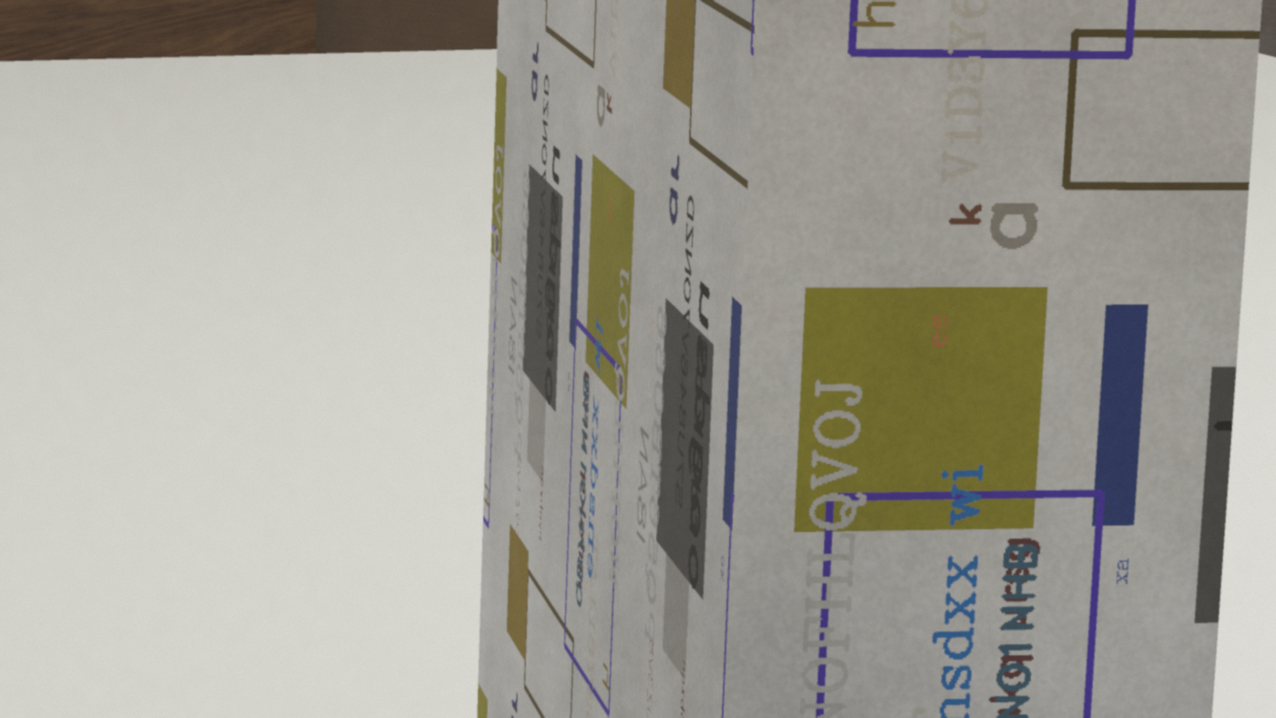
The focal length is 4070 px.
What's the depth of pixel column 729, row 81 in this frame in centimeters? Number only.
47.0
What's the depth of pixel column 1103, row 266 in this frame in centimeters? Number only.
47.2
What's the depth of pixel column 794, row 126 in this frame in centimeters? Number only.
46.1
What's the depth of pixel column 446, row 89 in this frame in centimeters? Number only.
156.0
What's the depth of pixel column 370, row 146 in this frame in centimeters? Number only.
142.4
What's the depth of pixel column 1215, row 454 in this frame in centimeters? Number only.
48.0
